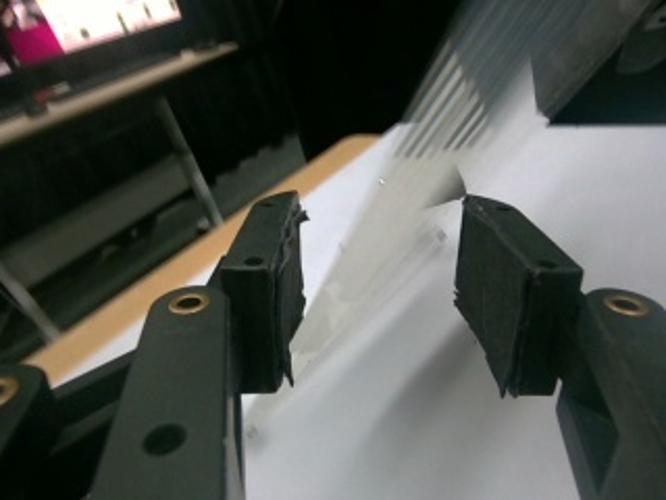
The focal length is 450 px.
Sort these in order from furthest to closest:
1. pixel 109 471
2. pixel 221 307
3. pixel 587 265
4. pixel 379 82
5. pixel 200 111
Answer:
pixel 200 111 → pixel 379 82 → pixel 587 265 → pixel 221 307 → pixel 109 471

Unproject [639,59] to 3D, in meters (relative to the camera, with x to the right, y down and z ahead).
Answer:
(0.135, -0.084, 0.191)

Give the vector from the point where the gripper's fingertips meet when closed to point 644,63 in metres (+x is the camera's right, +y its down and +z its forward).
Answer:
(0.129, -0.078, 0.086)

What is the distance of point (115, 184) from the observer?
1.804 metres

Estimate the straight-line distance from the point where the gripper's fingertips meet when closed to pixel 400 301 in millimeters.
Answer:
256

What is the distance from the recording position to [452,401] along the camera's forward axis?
266 mm

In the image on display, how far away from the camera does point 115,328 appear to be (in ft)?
1.521

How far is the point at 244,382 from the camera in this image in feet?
0.294

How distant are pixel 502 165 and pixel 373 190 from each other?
148mm

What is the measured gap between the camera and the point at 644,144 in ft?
1.496

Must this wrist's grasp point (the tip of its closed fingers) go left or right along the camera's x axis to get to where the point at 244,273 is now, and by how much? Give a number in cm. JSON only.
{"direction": "left", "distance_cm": 2.5}

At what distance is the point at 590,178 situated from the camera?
1.411ft

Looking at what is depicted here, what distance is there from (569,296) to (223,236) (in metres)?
0.530

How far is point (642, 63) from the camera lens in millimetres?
193

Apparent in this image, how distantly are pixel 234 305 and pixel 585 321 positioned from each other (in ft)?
0.199

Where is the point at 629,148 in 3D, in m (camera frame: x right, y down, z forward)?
(0.310, -0.105, 0.456)

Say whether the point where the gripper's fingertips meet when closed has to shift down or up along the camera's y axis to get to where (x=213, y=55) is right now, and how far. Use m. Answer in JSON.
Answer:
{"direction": "up", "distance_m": 0.582}

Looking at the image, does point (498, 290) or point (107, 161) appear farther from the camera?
point (107, 161)

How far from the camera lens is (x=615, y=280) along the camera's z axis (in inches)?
12.30

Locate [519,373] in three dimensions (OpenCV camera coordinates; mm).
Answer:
(35, 24, 84)

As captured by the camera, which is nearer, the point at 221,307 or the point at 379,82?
the point at 221,307

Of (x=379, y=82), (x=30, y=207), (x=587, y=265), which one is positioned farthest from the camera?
(x=30, y=207)

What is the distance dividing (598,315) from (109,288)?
2115 mm

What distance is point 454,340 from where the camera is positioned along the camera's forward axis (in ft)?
1.005

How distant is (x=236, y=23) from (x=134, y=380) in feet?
9.021

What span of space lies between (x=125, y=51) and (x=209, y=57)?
1.726ft

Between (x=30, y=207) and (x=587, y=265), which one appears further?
(x=30, y=207)
